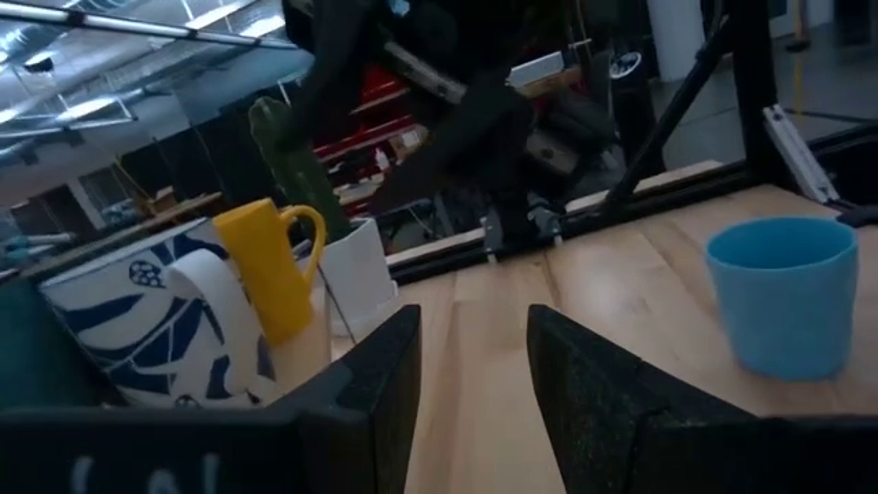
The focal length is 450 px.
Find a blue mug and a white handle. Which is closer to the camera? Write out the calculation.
Blue mug: at (790, 309), depth ≈ 29.3 cm
White handle: at (199, 276), depth ≈ 19.9 cm
Compare the depths: 19.9 < 29.3
Closer to the camera: white handle
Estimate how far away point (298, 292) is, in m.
0.343
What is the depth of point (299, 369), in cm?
27.6
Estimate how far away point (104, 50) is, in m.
4.642
